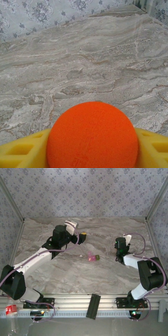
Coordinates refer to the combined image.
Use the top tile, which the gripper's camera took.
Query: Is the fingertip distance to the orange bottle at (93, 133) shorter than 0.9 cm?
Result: no
